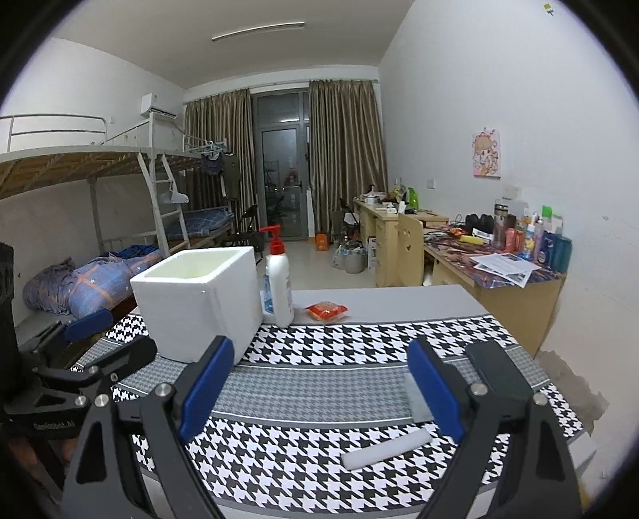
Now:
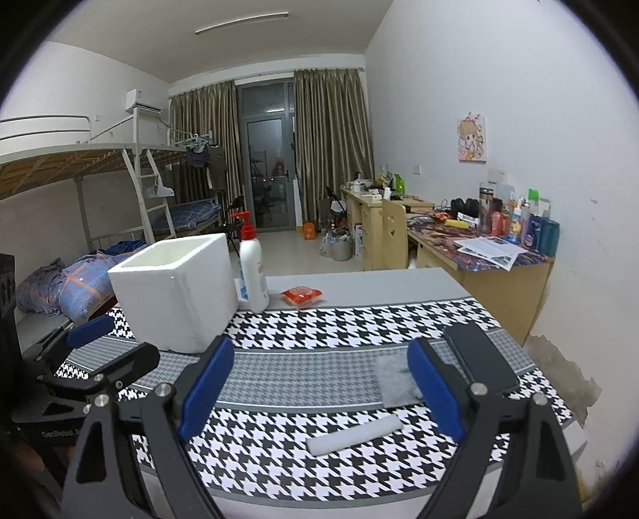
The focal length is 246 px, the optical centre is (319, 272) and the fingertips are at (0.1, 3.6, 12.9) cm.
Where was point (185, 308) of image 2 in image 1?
[215, 322]
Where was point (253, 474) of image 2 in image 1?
[287, 489]
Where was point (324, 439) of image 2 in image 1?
[357, 454]
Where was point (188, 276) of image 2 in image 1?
[219, 290]
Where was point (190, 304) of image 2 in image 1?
[220, 319]
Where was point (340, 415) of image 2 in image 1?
[371, 430]
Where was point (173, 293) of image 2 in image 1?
[204, 307]
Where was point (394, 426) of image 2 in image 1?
[424, 440]
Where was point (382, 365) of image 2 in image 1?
[410, 382]
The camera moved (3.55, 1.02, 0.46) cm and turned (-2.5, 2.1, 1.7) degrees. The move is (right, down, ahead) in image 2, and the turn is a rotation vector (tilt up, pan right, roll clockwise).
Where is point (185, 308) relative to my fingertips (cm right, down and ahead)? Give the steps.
In image 1: (215, 322)
Lens distortion: too large to triangulate
Estimated depth ≈ 31.3 cm
Right of the camera ≈ -19.2 cm
Down from the camera ≈ 5.2 cm
Offset = (right, down, depth) − fingertips = (-19.2, 5.2, 31.3) − (0.1, 3.6, 12.9) = (-19.3, 1.6, 18.4) cm
If I closed now, would that point be between the fingertips? no
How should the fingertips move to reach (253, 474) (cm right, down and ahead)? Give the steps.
In image 1: (287, 489)
Lens distortion: too large to triangulate
Estimated depth ≈ 18.2 cm
Right of the camera ≈ -6.9 cm
Down from the camera ≈ 20.9 cm
Offset = (right, down, depth) − fingertips = (-6.9, 20.9, 18.2) − (0.1, 3.6, 12.9) = (-7.0, 17.3, 5.3) cm
If I closed now, would that point be between the fingertips? no
